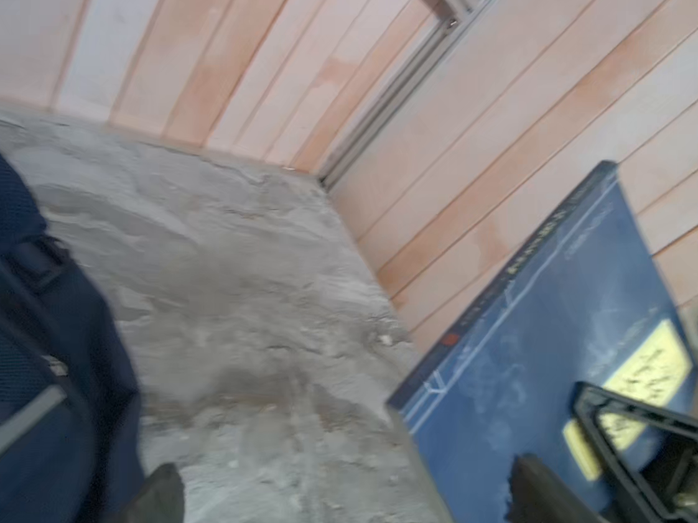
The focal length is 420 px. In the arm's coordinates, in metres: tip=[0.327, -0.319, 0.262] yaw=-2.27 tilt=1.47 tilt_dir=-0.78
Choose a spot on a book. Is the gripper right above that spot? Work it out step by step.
Book: pixel (572, 318)
Where the gripper would land: below the image
Error right in the image ≈ 0.117 m
Error up in the image ≈ 0.096 m
Image right, in the arm's axes = (cos(yaw), sin(yaw)) = (cos(-2.27), sin(-2.27)) = (-0.644, -0.765)
Image up, in the arm's axes = (-sin(yaw), cos(yaw)) = (0.765, -0.644)
Move = error right × image right + error up × image up = 0.117 × (-0.644, -0.765) + 0.096 × (0.765, -0.644) = (-0.002, -0.151) m
Goal = tip + move = (0.327, -0.319) + (-0.002, -0.151) = (0.325, -0.470) m
Length of the move = √((-0.002)² + (-0.151)²) = 0.151 m
Lined up (within 0.02 m)? 0.151 ≥ 0.02, so no
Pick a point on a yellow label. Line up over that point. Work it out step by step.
Yellow label: pixel (654, 370)
Where the gripper would land: below the image
Error right in the image ≈ 0.190 m
Error up in the image ≈ 0.100 m
Image right, in the arm's axes = (cos(yaw), sin(yaw)) = (cos(-2.27), sin(-2.27)) = (-0.644, -0.765)
Image up, in the arm's axes = (-sin(yaw), cos(yaw)) = (0.765, -0.644)
Move = error right × image right + error up × image up = 0.190 × (-0.644, -0.765) + 0.100 × (0.765, -0.644) = (-0.046, -0.210) m
Goal = tip + move = (0.327, -0.319) + (-0.046, -0.210) = (0.281, -0.529) m
Length of the move = √((-0.046)² + (-0.210)²) = 0.215 m
Lined up already (within 0.02 m)? 0.215 ≥ 0.02, so no
